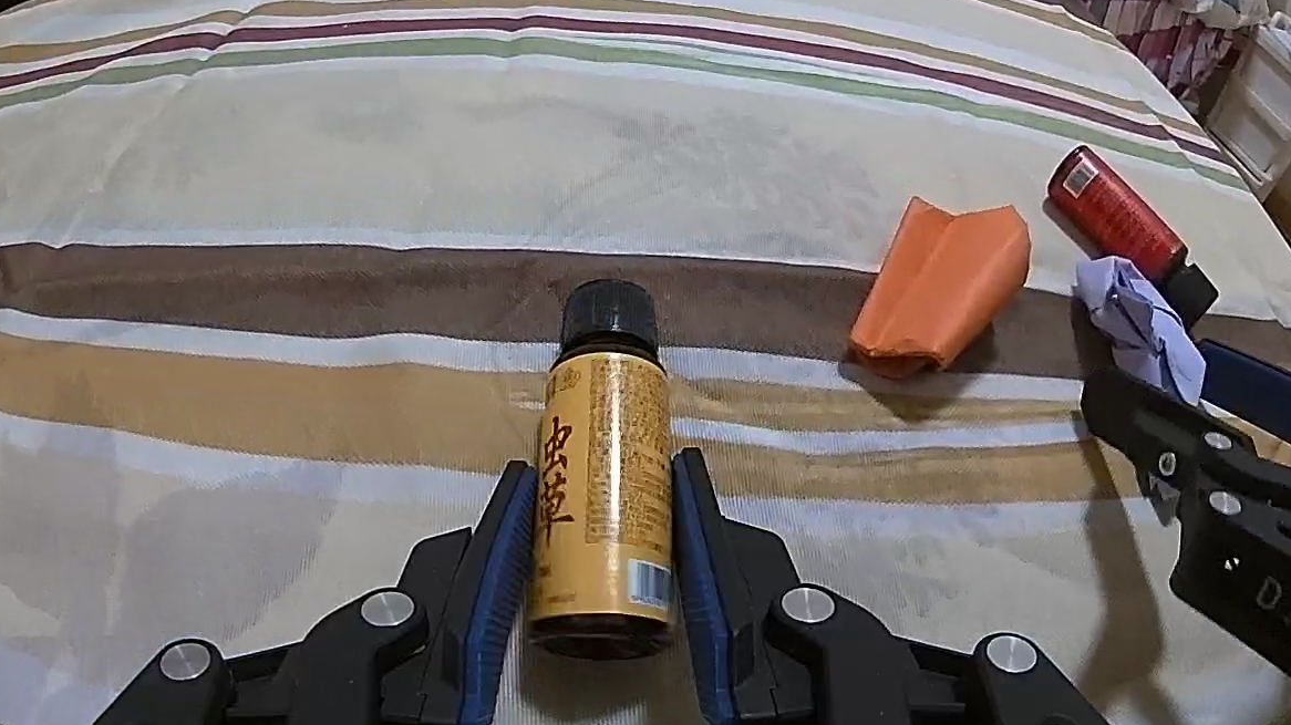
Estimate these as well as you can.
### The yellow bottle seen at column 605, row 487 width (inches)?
0.9 inches.

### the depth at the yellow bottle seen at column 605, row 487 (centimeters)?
10.6 centimeters.

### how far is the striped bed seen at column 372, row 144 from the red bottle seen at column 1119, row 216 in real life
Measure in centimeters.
23.6 centimeters.

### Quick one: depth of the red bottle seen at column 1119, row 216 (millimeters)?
168 millimeters.

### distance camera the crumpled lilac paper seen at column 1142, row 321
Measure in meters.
0.135 meters.

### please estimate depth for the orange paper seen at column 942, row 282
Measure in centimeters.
14.3 centimeters.

